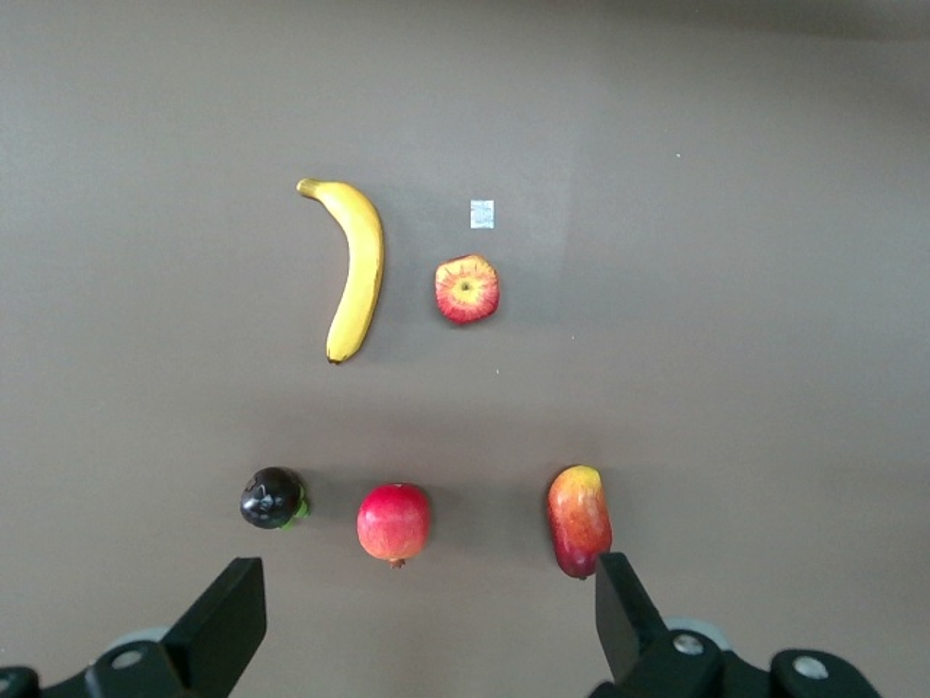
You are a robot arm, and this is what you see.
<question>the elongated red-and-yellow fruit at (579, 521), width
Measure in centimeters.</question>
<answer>6.1 cm</answer>
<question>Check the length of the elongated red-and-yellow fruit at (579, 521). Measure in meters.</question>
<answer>0.118 m</answer>
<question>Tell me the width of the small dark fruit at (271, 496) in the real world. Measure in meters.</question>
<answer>0.067 m</answer>
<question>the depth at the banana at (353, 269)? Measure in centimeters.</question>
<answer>56.4 cm</answer>
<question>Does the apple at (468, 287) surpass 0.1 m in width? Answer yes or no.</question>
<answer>No</answer>
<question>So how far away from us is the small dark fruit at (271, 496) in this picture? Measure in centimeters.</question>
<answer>57.2 cm</answer>
